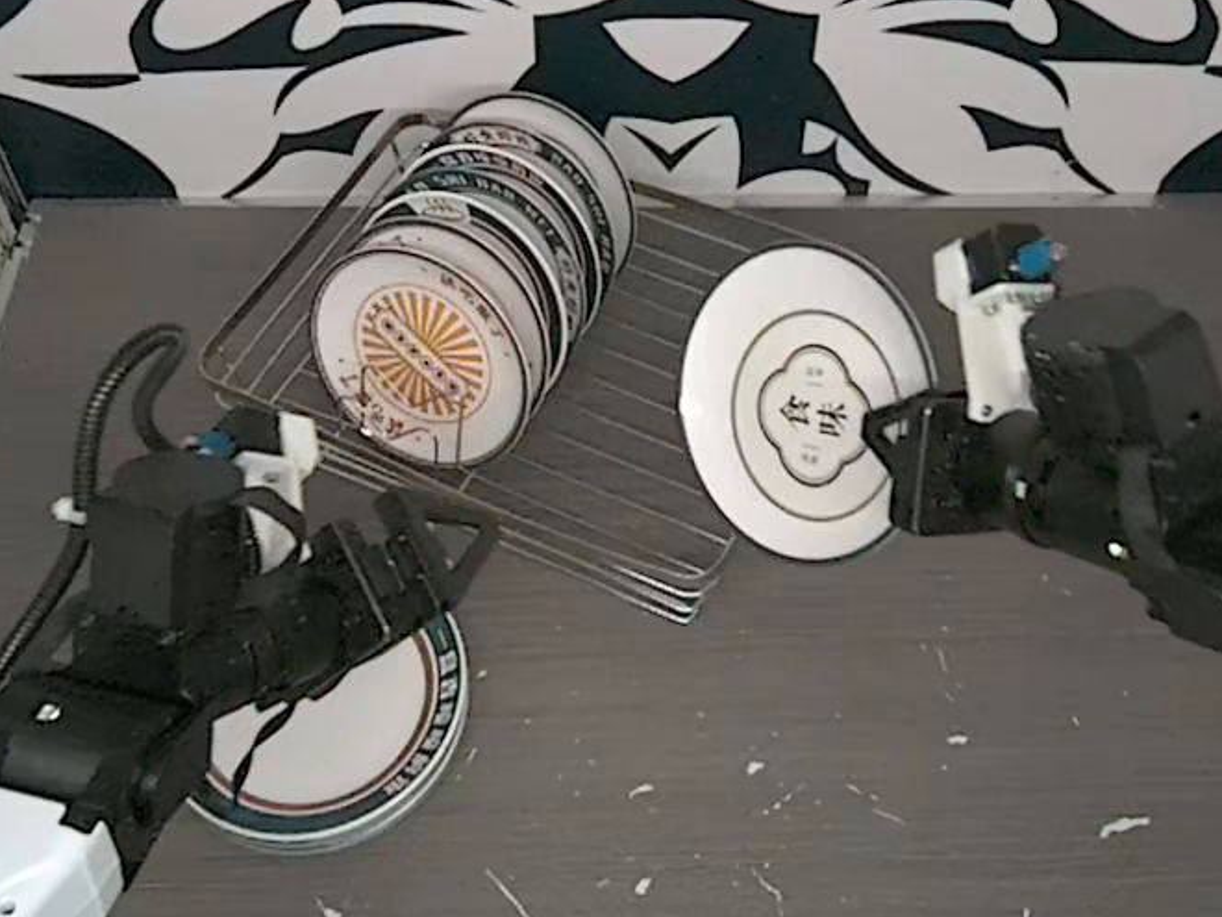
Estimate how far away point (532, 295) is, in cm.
98.7
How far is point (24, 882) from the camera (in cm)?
50.5
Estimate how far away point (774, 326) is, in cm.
80.0
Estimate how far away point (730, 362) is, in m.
0.818
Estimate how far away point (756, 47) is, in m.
1.148
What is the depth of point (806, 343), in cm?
78.1
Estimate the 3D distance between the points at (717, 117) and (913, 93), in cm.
16.7
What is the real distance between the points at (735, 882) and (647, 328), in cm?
42.9
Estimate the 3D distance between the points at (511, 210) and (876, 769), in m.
0.451
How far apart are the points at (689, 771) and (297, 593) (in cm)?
34.7
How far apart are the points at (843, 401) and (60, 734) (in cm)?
42.3
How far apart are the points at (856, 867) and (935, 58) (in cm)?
64.7
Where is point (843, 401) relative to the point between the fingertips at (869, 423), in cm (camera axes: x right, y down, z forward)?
-1.2, -1.2, 1.0
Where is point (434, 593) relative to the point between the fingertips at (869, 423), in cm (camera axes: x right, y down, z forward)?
-22.5, 7.8, -7.7
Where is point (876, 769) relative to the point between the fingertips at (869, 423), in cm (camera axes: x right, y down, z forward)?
3.3, 23.3, 15.2
